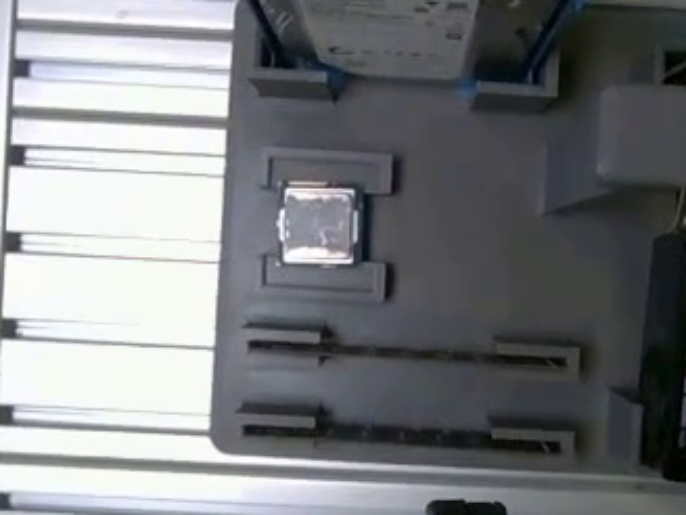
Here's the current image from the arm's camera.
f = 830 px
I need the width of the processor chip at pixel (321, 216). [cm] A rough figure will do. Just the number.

3

